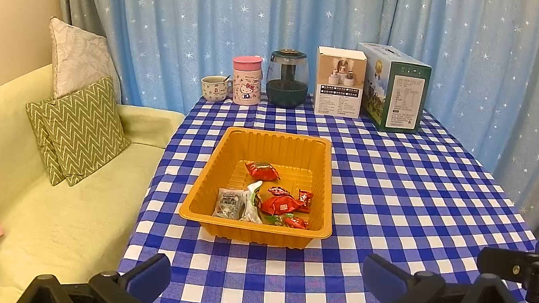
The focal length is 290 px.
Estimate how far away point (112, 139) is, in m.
1.197
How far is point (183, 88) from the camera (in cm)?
126.8
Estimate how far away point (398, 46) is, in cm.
89.2
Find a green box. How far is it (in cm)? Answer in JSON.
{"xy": [396, 80], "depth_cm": 67.0}
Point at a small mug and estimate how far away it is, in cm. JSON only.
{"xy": [215, 85], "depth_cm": 84.4}
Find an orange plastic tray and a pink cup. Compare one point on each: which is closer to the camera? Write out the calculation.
Orange plastic tray: at (302, 160), depth ≈ 60.4 cm
Pink cup: at (247, 67), depth ≈ 81.2 cm
Comparison: 60.4 < 81.2
Closer: orange plastic tray
